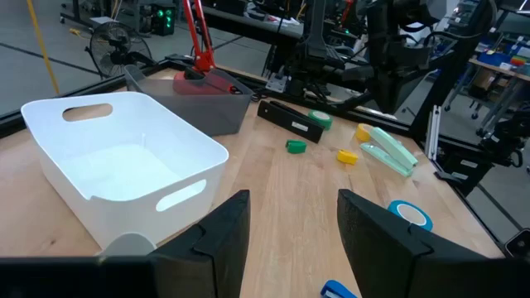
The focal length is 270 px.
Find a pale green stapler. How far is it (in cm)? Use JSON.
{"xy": [398, 158], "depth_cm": 54.8}
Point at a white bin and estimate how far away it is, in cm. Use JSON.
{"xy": [133, 165], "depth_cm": 36.8}
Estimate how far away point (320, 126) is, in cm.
56.6
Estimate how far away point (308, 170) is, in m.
0.470
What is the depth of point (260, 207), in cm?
36.0
